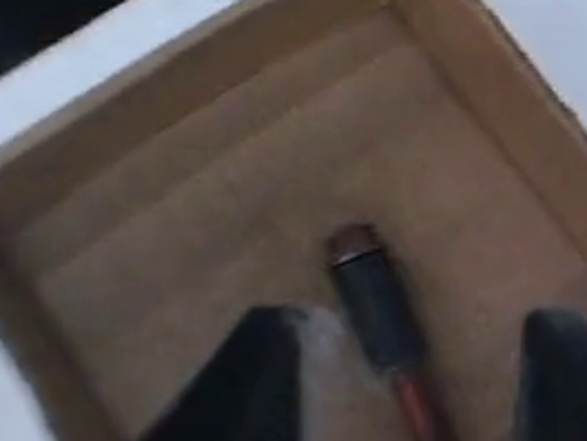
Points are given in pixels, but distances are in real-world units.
dist point x=189, y=402 to point x=371, y=43: 30 centimetres.
straight-line distance point x=165, y=116 to point x=461, y=439: 14 centimetres.
point x=492, y=286 distance from lens: 36 centimetres.
depth reading for point x=165, y=116: 36 centimetres.
front-most of point x=495, y=386, point x=189, y=402: Point x=189, y=402.
